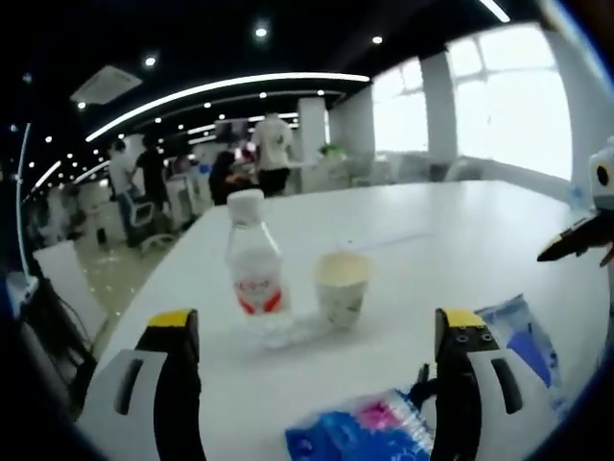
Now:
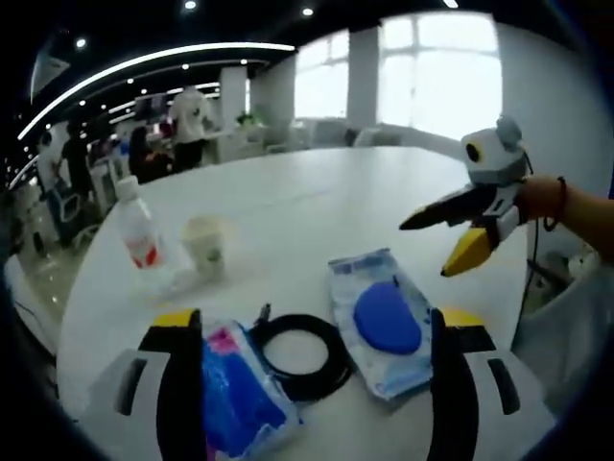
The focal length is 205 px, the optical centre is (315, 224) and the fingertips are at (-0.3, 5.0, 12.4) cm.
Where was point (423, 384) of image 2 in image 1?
out of view
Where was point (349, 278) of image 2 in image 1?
[494, 328]
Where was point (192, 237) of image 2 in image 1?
[337, 283]
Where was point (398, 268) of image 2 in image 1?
[531, 315]
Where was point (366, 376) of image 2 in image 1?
out of view
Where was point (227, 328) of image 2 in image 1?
[386, 401]
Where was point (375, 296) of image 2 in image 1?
[517, 347]
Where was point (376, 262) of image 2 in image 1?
[513, 310]
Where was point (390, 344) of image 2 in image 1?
out of view
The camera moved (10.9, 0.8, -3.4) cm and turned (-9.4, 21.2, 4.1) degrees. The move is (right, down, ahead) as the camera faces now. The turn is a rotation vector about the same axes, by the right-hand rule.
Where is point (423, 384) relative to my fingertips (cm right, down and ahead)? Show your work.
In image 1: out of view, so can't triangulate
Depth by eye ≈ 13.0 cm
Right of the camera ≈ 10.4 cm
Down from the camera ≈ 15.4 cm
Offset = (right, down, depth) − fingertips = (10.4, 15.4, 13.0) − (-0.3, 5.0, 12.4) = (10.7, 10.4, 0.6) cm
Between the fingers? no
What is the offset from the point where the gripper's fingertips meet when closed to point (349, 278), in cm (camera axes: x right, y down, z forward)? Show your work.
In image 1: (494, 328)
Lens distortion: too large to triangulate
Depth by eye ≈ 27.7 cm
Right of the camera ≈ 4.8 cm
Down from the camera ≈ 7.4 cm
Offset = (right, down, depth) − fingertips = (4.8, 7.4, 27.7) − (-0.3, 5.0, 12.4) = (5.1, 2.4, 15.3) cm
Between the fingers? no
